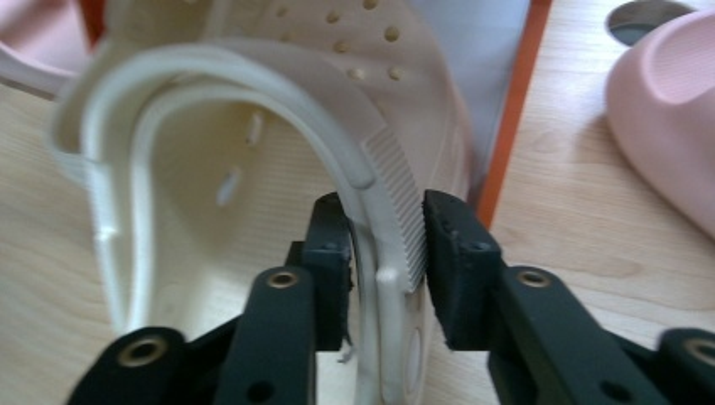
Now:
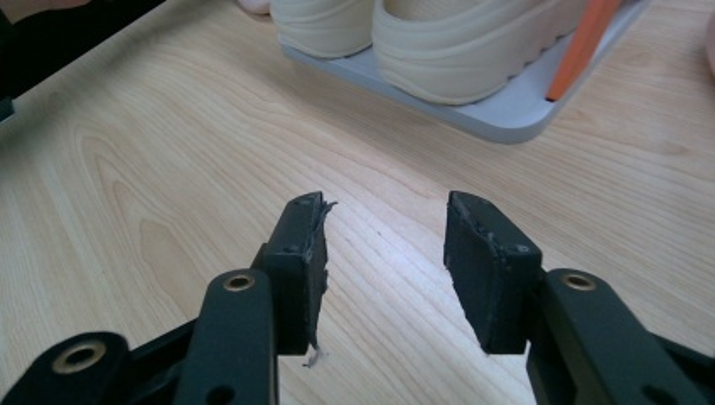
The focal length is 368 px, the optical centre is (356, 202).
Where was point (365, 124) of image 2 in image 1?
hidden
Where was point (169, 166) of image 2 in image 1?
out of view
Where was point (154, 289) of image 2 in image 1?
out of view
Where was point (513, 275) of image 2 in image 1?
on the gripper
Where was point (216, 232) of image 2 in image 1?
out of view
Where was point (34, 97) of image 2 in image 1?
out of view
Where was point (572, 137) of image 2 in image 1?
hidden
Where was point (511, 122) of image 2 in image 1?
hidden
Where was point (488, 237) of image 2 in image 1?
on the gripper
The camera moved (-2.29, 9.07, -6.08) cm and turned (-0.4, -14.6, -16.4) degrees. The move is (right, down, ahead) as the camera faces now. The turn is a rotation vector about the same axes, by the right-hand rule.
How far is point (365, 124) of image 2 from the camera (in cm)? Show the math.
Same point in image 1: hidden, so can't triangulate
Estimated depth ≈ 25.0 cm
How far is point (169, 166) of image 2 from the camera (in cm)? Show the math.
Same point in image 1: out of view, so can't triangulate
Estimated depth ≈ 27.9 cm
